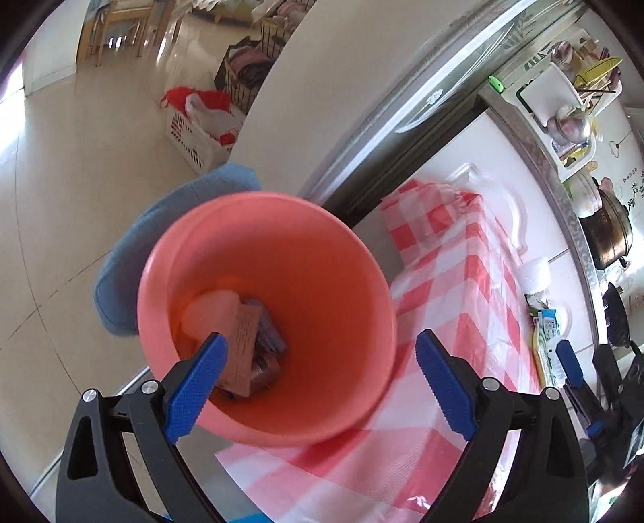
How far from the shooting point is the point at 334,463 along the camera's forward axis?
133 mm

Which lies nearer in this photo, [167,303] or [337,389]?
[167,303]

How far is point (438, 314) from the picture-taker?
9.13 inches

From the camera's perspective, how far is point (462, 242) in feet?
1.05

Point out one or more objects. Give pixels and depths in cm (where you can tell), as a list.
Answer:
- tan packet (244, 346)
- white foam net (213, 308)
- pink bucket (354, 298): 27.3 cm

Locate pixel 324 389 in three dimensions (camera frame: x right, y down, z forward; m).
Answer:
(0.001, 0.134, 0.246)

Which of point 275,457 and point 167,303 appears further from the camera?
point 275,457

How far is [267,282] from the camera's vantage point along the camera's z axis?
0.34 metres

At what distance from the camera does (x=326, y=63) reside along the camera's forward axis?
0.876 feet

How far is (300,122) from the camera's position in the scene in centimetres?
33.3

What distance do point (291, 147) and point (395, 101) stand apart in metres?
0.19

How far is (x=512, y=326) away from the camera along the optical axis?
0.851 ft

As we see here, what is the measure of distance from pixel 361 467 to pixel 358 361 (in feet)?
0.43

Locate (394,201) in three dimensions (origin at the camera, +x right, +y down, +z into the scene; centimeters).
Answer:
(17.7, -16.3, 59.2)

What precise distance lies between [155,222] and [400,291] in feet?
1.12

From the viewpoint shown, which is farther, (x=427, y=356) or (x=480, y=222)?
(x=480, y=222)

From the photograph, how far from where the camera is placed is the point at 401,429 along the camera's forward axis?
0.13m

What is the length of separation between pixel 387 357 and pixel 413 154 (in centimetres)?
60.6
